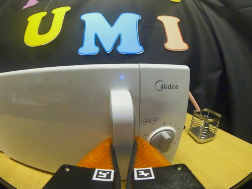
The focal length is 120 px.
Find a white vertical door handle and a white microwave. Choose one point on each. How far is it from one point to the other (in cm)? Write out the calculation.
White vertical door handle: pixel (122, 118), depth: about 10.9 cm
White microwave: pixel (51, 111), depth: about 12.6 cm
Difference in the image plane: about 8.7 cm
Depth difference = 12.6 - 10.9 = 1.7 cm
Distance = sqrt(difference in the image plane^2 + depth difference^2) = sqrt(8.7^2 + 1.7^2) = 8.9 cm
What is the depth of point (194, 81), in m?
0.651
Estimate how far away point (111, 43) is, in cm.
58.2
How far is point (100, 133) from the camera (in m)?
0.138
